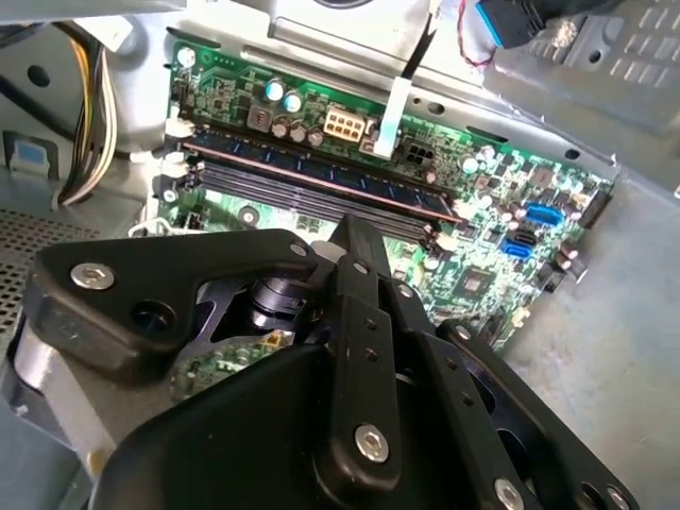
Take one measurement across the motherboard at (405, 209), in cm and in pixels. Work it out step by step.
Real size ≈ 23.3 cm
Endpoints: (193, 134), (583, 273)
Size in pixels = √((583 - 193)² + (273 - 134)²) = 414 px
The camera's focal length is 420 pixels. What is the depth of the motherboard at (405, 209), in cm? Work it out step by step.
Depth = focal length · real size / size in pixels = 420 · 23.3 / 414 = 23.6 cm
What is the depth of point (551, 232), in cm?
25.4
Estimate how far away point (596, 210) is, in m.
0.242
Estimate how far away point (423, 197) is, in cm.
21.9
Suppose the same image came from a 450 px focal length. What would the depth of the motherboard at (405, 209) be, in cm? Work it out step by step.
Depth = focal length · real size / size in pixels = 450 · 23.3 / 414 = 25.3 cm
